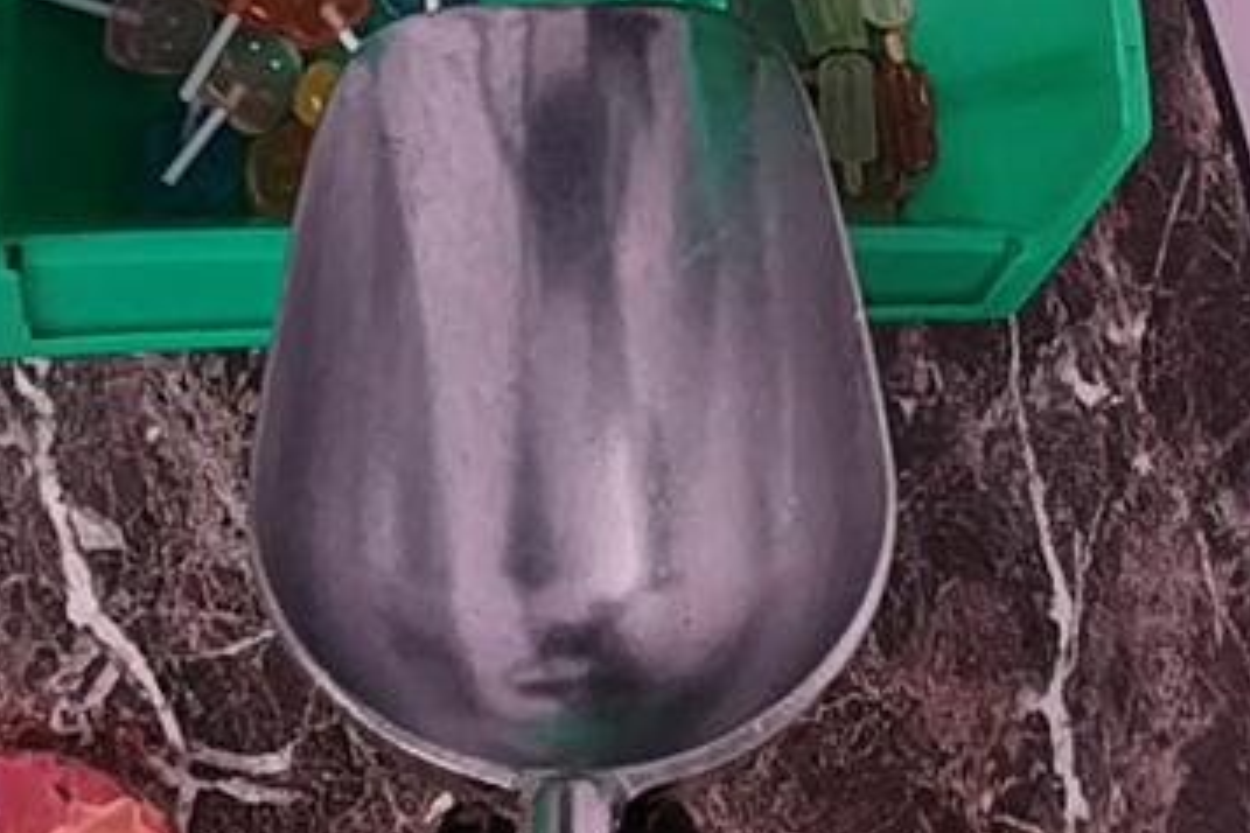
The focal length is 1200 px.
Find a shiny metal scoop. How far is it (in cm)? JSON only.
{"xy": [572, 505], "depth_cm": 8.8}
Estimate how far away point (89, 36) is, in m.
0.23
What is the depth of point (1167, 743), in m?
0.35
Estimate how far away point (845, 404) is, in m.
0.10
